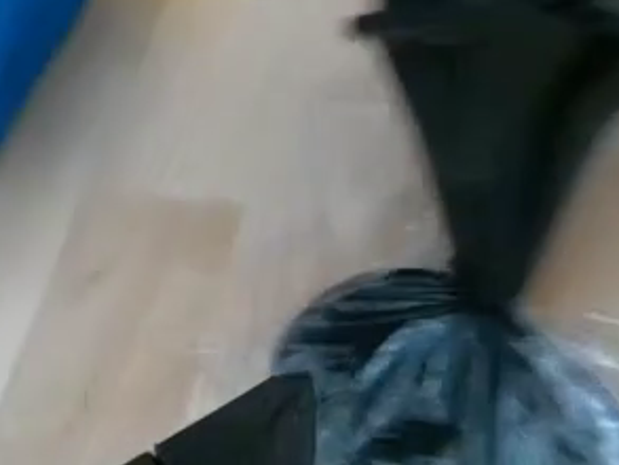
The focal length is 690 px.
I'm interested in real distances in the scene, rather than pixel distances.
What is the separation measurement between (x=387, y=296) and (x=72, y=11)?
5.72 inches

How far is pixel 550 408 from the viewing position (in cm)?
16.7

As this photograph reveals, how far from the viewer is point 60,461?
173mm

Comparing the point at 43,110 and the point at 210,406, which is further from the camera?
the point at 43,110

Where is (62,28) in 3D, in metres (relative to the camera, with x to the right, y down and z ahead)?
(-0.078, -0.066, 0.242)

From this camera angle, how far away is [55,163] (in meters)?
0.217

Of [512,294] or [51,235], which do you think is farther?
[51,235]

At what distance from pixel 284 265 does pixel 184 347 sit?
3.4 cm

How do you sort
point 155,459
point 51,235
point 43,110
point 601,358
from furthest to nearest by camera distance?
1. point 43,110
2. point 51,235
3. point 601,358
4. point 155,459

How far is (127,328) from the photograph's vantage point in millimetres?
189

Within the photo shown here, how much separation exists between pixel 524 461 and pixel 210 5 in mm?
180

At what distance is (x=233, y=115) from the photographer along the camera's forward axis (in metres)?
0.221

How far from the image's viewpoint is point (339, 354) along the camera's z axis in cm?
17.9

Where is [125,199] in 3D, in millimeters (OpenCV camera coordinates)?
(-51, -9, 208)

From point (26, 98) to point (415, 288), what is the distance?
13.5cm

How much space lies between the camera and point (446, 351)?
0.177 meters

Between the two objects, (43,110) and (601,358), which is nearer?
(601,358)

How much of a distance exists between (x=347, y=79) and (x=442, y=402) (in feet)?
0.360

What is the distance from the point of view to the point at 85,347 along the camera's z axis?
187 millimetres

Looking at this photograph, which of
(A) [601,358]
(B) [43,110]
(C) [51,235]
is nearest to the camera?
(A) [601,358]

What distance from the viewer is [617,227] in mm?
190

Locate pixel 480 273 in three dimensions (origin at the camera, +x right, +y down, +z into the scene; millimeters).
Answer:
(47, 11, 183)

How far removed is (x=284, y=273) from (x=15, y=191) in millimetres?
82
